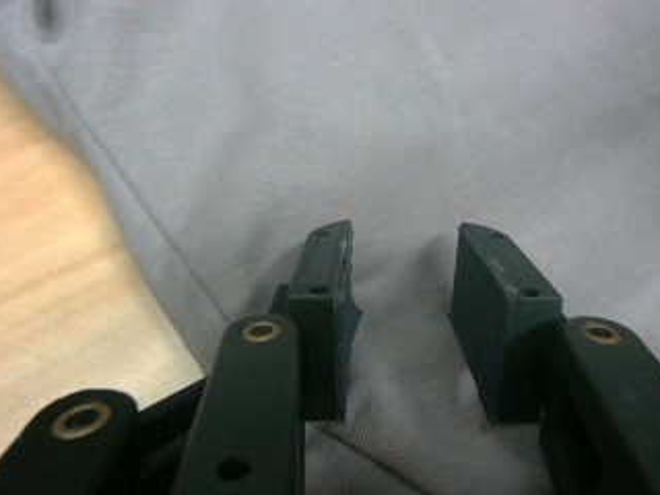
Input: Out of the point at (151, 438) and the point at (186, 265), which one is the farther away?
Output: Measured from the camera, the farther of the point at (151, 438) and the point at (186, 265) is the point at (186, 265).
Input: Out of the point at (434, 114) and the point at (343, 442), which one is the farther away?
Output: Measured from the camera, the farther of the point at (434, 114) and the point at (343, 442) is the point at (434, 114).
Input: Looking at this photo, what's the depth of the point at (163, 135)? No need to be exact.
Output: Seen from the camera, the point at (163, 135) lies at a depth of 12 cm.
